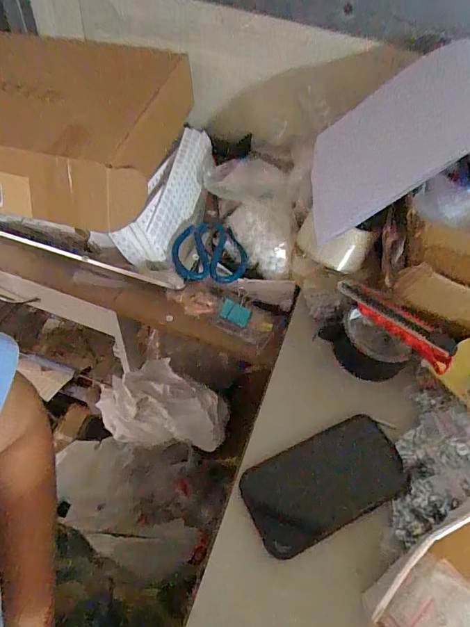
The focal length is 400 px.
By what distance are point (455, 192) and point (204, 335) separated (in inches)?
14.41

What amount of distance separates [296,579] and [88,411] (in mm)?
744

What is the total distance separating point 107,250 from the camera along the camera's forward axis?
0.571m

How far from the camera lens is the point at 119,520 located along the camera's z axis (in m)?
0.688

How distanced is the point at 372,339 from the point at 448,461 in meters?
0.153

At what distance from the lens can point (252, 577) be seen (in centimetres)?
34.8

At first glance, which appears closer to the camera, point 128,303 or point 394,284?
point 394,284

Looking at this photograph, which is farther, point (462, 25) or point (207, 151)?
point (207, 151)

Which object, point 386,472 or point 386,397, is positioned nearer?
point 386,472

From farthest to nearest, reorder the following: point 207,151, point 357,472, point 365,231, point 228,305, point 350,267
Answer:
point 207,151
point 228,305
point 350,267
point 365,231
point 357,472

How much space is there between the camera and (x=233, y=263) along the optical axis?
0.601 m

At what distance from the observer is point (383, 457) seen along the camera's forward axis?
409 millimetres

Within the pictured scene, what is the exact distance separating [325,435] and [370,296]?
0.185 m

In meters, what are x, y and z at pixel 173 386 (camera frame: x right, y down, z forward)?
(-0.122, 0.145, 0.796)

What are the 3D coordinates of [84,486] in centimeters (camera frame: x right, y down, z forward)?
(-26.4, 30.4, 70.5)

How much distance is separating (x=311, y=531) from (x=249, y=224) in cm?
40.1

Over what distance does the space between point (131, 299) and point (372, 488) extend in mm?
412

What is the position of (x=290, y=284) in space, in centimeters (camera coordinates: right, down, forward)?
(7.8, -4.1, 56.4)

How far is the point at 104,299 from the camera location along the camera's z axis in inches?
24.51

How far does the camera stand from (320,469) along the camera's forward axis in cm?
39.7

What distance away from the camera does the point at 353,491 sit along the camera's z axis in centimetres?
38.8

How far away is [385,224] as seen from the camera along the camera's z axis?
1.521ft

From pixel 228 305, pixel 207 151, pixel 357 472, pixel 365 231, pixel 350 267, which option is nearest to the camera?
pixel 357 472
